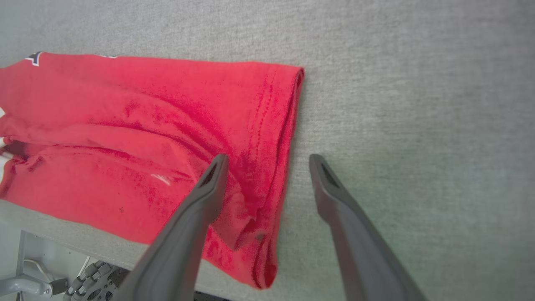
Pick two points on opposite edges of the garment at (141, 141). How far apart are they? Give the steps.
True size ≈ 13.4 cm
Endpoints: (128, 239), (153, 58)
Apparent size = √((153 - 128)² + (239 - 58)²) = 183 px
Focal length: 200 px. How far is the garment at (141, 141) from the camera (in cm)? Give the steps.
Depth = focal length · true size / apparent size = 200 · 13.4 / 183 = 14.6 cm
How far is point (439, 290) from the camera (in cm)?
9.5
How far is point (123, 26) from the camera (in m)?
0.17
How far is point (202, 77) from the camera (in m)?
0.13
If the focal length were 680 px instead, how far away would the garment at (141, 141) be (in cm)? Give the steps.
Depth = focal length · true size / apparent size = 680 · 13.4 / 183 = 49.8 cm
